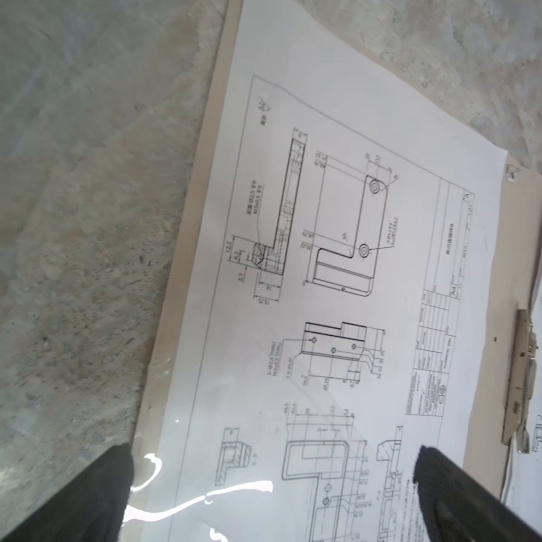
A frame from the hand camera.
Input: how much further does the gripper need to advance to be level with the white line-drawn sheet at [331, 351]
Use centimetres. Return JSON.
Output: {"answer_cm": 7.3}
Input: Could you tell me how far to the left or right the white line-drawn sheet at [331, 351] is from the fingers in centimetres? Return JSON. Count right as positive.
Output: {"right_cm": 3.2}
